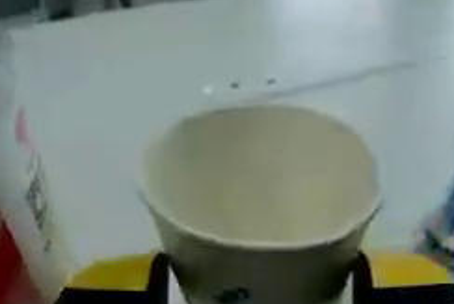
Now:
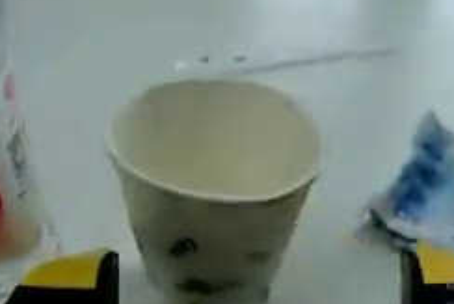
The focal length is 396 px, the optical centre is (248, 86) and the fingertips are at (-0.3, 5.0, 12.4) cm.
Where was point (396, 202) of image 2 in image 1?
[451, 220]
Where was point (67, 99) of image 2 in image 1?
[94, 136]
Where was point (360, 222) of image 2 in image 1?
[414, 245]
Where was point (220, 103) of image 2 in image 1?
[259, 130]
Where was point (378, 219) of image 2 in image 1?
[434, 239]
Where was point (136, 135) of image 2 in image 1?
[170, 171]
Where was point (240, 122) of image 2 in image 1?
[284, 148]
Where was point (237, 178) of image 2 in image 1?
[284, 210]
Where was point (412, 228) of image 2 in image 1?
out of view
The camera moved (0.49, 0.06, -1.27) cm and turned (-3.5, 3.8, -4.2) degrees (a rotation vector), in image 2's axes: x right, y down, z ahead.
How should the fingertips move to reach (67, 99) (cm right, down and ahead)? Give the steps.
In image 1: (94, 136)
Lens distortion: too large to triangulate
Depth by eye ≈ 30.3 cm
Right of the camera ≈ -14.9 cm
Down from the camera ≈ 1.1 cm
From the fingertips = (right, down, depth) - fingertips = (-14.9, 1.1, 30.3) - (-0.3, 5.0, 12.4) = (-14.6, -3.9, 17.9) cm
Would closing now pinch that exact spot? no
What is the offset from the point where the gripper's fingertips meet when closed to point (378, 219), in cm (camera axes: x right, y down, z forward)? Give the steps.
In image 1: (434, 239)
Lens distortion: too large to triangulate
Depth by eye ≈ 18.0 cm
Right of the camera ≈ 6.4 cm
Down from the camera ≈ 6.5 cm
From the fingertips = (right, down, depth) - fingertips = (6.4, 6.5, 18.0) - (-0.3, 5.0, 12.4) = (6.7, 1.5, 5.6) cm
Would closing now pinch that exact spot? no
